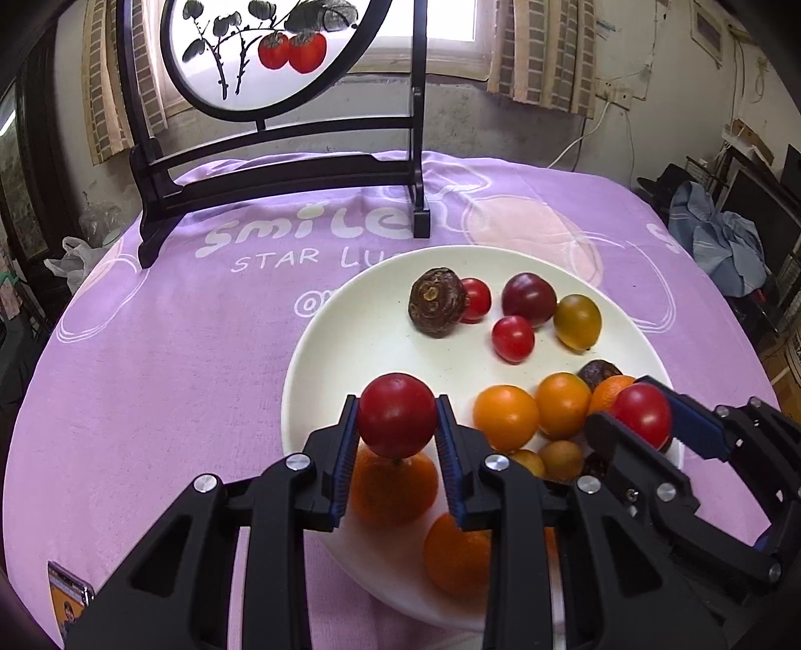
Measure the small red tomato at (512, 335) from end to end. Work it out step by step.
True size ~ 3.1 cm
Edge pixels: (512, 315), (512, 363)
Size in the image = 363 - 315 = 48 px
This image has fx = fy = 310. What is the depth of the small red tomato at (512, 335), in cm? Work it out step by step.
Depth = focal length * true size / size in the image = 310 * 3.1 / 48 = 20.0 cm
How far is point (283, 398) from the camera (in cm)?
14.2
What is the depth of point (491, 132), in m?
0.800
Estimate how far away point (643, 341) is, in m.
0.180
